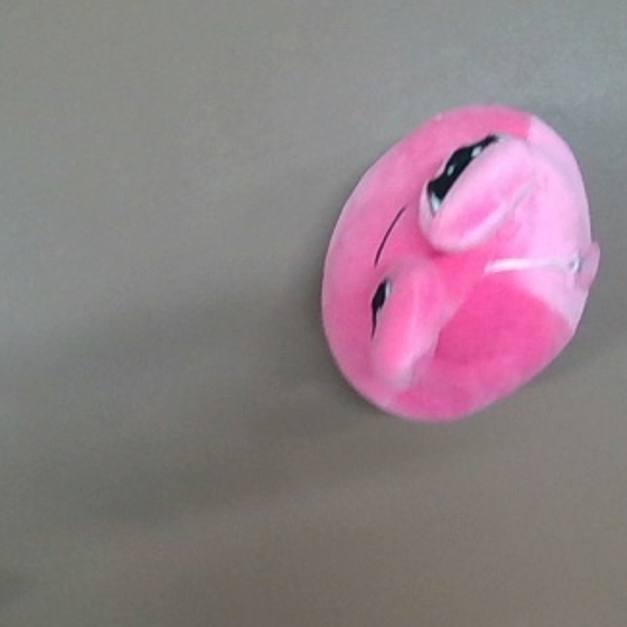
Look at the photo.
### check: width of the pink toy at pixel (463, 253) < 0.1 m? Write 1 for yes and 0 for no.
0

